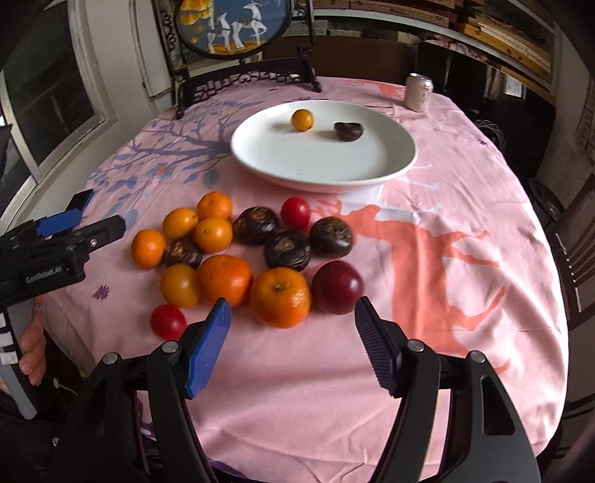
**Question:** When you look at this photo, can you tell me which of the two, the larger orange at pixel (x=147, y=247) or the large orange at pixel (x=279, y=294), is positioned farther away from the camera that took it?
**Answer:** The larger orange

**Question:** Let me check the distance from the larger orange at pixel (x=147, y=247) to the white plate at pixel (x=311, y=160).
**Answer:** 22.1 centimetres

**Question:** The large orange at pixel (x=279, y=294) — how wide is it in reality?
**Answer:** 4.3 centimetres

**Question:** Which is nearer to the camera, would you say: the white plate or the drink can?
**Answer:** The white plate

